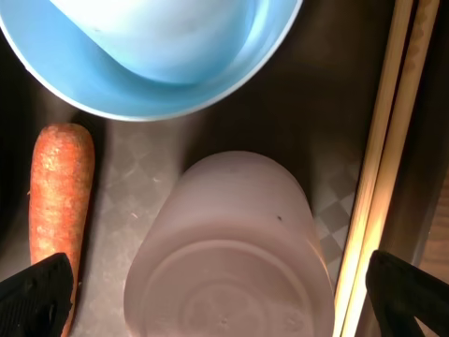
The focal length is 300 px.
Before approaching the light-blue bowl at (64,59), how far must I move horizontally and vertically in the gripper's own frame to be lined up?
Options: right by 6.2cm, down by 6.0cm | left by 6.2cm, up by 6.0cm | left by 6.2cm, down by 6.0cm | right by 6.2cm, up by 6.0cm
left by 6.2cm, up by 6.0cm
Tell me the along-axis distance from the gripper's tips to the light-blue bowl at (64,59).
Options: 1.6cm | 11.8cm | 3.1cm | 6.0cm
6.0cm
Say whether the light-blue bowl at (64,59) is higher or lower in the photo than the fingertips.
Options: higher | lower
higher
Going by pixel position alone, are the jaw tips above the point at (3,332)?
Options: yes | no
yes
